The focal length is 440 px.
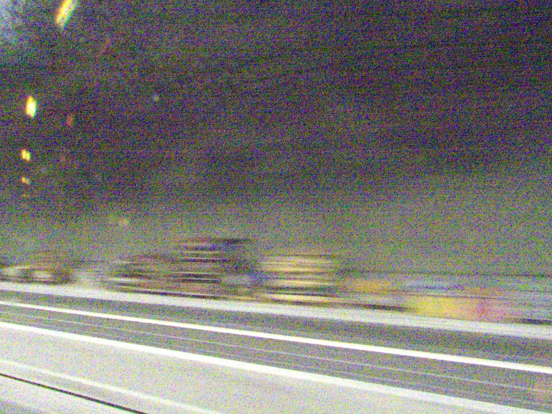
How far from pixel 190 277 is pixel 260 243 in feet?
6.78

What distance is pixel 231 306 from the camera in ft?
32.5

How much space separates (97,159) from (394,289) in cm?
973

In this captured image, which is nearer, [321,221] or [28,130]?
[321,221]

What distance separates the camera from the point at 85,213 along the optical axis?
14.7 metres

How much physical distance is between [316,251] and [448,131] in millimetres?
3529

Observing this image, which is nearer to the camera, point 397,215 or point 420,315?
point 420,315

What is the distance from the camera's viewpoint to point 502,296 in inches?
326

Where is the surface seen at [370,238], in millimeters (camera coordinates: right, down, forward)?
(2136, 699, 10285)

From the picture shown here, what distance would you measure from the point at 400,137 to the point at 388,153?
41cm

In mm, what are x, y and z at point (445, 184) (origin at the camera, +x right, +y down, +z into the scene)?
(3497, -436, 9615)

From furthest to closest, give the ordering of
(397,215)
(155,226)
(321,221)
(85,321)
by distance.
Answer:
(155,226) → (321,221) → (397,215) → (85,321)

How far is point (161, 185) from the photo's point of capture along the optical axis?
1294 cm

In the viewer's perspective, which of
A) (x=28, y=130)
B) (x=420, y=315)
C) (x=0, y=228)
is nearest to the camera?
(x=420, y=315)

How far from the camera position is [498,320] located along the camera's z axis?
25.7ft

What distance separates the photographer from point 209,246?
412 inches

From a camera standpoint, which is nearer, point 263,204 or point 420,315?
point 420,315

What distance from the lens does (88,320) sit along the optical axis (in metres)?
7.84

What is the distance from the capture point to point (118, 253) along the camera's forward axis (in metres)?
13.8

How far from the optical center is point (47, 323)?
751 centimetres

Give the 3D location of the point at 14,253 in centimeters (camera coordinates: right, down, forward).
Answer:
(-1038, 176, 1639)

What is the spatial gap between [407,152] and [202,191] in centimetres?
551

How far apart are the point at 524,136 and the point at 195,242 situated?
23.5 feet
